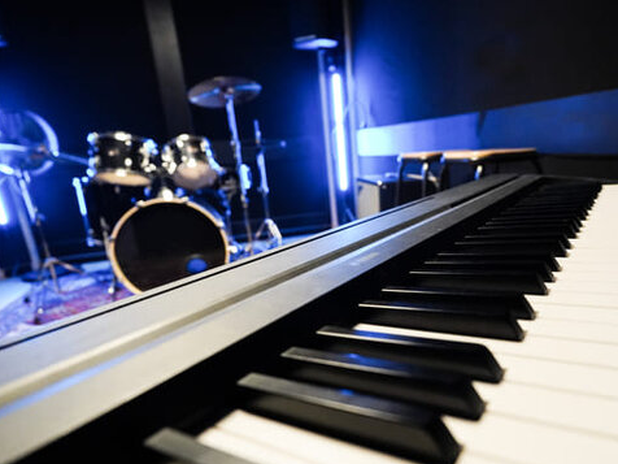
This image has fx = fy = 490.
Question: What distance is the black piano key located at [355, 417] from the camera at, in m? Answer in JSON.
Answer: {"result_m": 0.178}

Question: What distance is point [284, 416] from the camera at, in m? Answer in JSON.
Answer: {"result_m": 0.184}

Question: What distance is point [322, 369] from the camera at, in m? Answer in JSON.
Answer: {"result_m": 0.193}

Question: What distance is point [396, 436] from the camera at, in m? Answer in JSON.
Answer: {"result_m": 0.174}

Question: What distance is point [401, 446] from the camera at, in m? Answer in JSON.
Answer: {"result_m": 0.174}

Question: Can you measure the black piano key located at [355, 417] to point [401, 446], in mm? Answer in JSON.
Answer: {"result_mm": 19}

